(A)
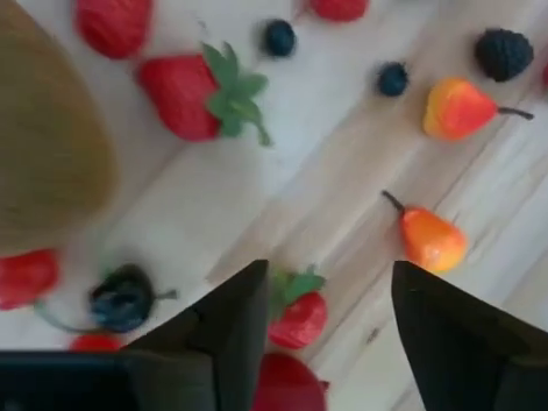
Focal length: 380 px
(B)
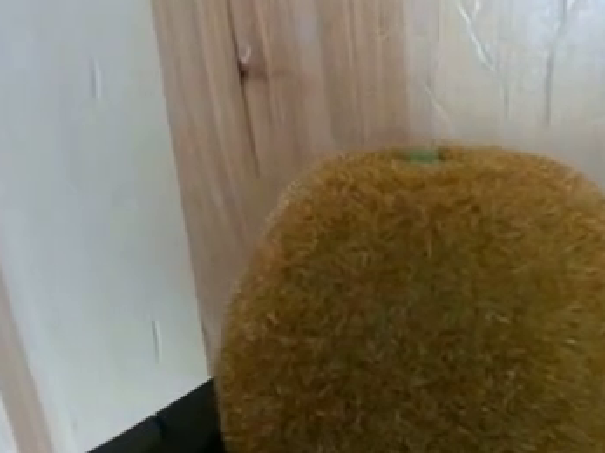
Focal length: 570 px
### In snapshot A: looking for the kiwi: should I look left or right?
Left

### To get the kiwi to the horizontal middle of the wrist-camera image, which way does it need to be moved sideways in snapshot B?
Left

